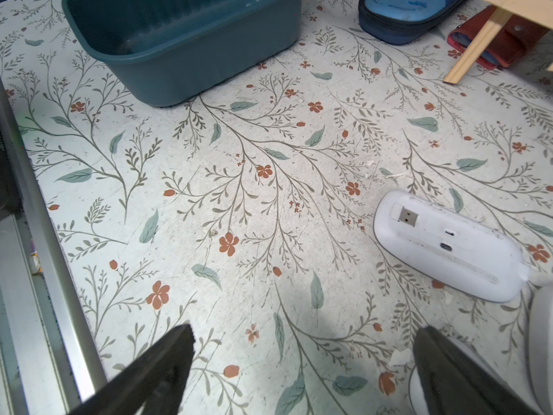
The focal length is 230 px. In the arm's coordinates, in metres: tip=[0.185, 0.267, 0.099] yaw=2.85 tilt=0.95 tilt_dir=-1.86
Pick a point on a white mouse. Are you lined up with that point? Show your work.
White mouse: at (442, 245)
Where the gripper would land, going straight down: (306, 338)
Gap right in the picture ≈ 0.100 m
Gap up in the picture ≈ 0.058 m
Picture right, in the arm's axes = (cos(yaw), sin(yaw)) = (cos(2.85), sin(2.85)) = (-0.958, 0.287)
Picture up, in the arm's axes = (-sin(yaw), cos(yaw)) = (-0.287, -0.958)
Move = gap right × picture right + gap up × picture up = 0.100 × (-0.958, 0.287) + 0.058 × (-0.287, -0.958) = (-0.112, -0.027) m
New position = tip + move = (0.185, 0.267) + (-0.112, -0.027) = (0.073, 0.240) m
Length of the move = √((-0.112)² + (-0.027)²) = 0.115 m
Lined up (within 0.02 m)? 0.115 ≥ 0.02, so no
